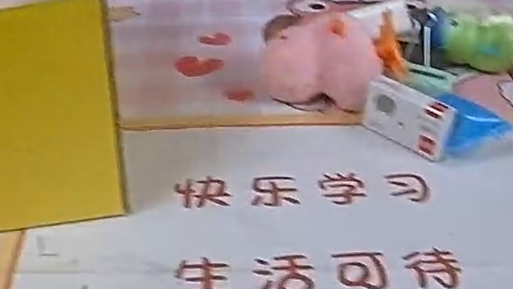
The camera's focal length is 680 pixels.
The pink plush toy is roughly 2.9 inches across.
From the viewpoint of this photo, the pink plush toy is 15.3 inches away.
